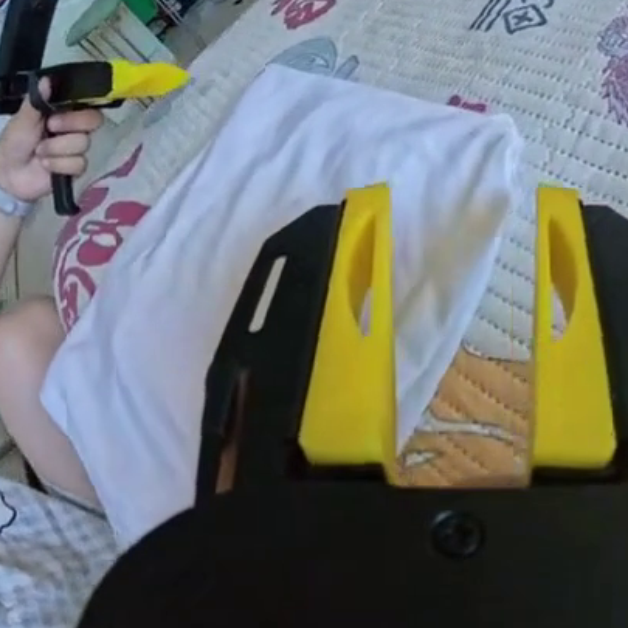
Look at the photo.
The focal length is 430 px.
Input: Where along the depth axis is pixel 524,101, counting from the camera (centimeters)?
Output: 19.9cm
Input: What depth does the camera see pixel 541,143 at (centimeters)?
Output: 19.0cm
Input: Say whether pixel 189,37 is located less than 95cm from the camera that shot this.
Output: no
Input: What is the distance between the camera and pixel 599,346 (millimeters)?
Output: 65mm
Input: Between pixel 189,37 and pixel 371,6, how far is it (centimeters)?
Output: 188.0cm
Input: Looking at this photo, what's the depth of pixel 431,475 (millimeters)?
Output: 189mm
